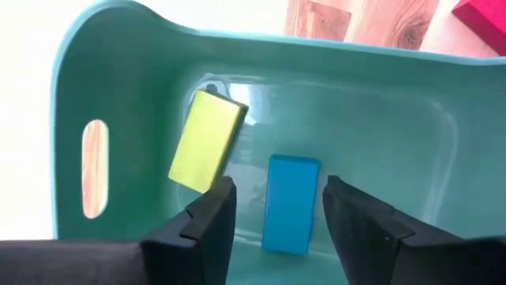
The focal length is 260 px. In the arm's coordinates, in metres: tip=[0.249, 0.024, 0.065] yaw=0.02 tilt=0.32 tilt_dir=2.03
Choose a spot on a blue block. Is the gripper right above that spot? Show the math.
Blue block: pixel (292, 182)
Where the gripper would land: (282, 173)
Gap right in the picture ≈ 0.006 m
Gap up in the picture ≈ -0.005 m
Picture right, in the arm's axes = (cos(yaw), sin(yaw)) = (cos(0.02), sin(0.02)) = (1.000, 0.020)
Picture up, in the arm's axes = (-sin(yaw), cos(yaw)) = (-0.020, 1.000)
Move = gap right * picture right + gap up * picture up = 0.006 * (1.000, 0.020) + (-0.005) * (-0.020, 1.000) = (0.006, -0.005) m
Target = tip + move = (0.249, 0.024) + (0.006, -0.005) = (0.255, 0.019) m
Length of the move = sqrt(0.006^2 + (-0.005)^2) = 0.008 m
Lined up (within 0.02 m)? 0.008 < 0.02, so yes
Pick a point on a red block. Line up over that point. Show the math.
Red block: pixel (482, 13)
Where the gripper would land: (282, 173)
Gap right in the picture ≈ 0.103 m
Gap up in the picture ≈ 0.085 m
Picture right, in the arm's axes = (cos(yaw), sin(yaw)) = (cos(0.02), sin(0.02)) = (1.000, 0.020)
Picture up, in the arm's axes = (-sin(yaw), cos(yaw)) = (-0.020, 1.000)
Move = gap right * picture right + gap up * picture up = 0.103 * (1.000, 0.020) + 0.085 * (-0.020, 1.000) = (0.101, 0.087) m
Target = tip + move = (0.249, 0.024) + (0.101, 0.087) = (0.350, 0.111) m
Length of the move = sqrt(0.101^2 + 0.087^2) = 0.133 m
Lined up before the move (within 0.02 m)? 0.133 >= 0.02, so no
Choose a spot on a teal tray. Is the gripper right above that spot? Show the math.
Teal tray: pixel (390, 112)
Where the gripper would land: (282, 173)
Gap right in the picture ≈ 0.066 m
Gap up in the picture ≈ 0.036 m
Picture right, in the arm's axes = (cos(yaw), sin(yaw)) = (cos(0.02), sin(0.02)) = (1.000, 0.020)
Picture up, in the arm's axes = (-sin(yaw), cos(yaw)) = (-0.020, 1.000)
Move = gap right * picture right + gap up * picture up = 0.066 * (1.000, 0.020) + 0.036 * (-0.020, 1.000) = (0.065, 0.037) m
Target = tip + move = (0.249, 0.024) + (0.065, 0.037) = (0.314, 0.061) m
Length of the move = sqrt(0.065^2 + 0.037^2) = 0.075 m
Lined up (within 0.02 m)? 0.075 >= 0.02, so no
